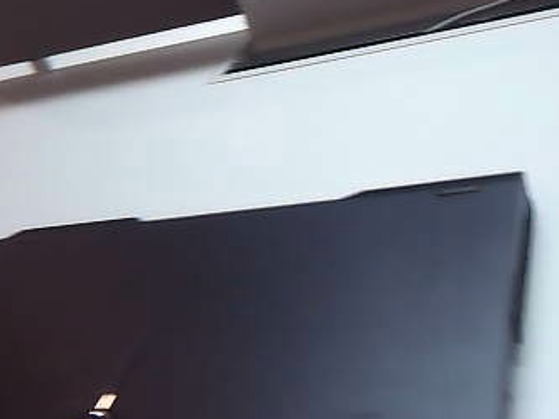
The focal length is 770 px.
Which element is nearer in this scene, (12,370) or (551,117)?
(12,370)

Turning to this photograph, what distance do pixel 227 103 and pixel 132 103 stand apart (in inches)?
5.33

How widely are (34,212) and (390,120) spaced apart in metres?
0.297

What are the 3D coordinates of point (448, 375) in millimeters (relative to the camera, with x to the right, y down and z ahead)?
(68, 67, 307)

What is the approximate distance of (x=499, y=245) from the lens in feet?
1.191

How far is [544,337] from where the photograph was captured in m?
0.333

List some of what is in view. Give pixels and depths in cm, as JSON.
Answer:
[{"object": "laptop", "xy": [245, 379], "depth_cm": 35.0}]

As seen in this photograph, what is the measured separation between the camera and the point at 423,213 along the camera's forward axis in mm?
409

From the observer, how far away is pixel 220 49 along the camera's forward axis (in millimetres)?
871

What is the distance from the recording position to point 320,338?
0.356 m

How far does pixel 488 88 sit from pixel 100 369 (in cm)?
34.0

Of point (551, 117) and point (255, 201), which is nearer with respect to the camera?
point (551, 117)

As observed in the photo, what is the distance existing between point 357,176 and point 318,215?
0.082 metres

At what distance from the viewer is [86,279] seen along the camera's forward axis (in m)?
0.476

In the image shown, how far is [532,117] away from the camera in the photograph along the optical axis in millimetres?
503

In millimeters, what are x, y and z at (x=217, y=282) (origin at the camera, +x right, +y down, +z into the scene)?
(-33, 40, 424)

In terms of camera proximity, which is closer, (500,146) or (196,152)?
(500,146)

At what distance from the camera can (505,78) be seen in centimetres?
56.8
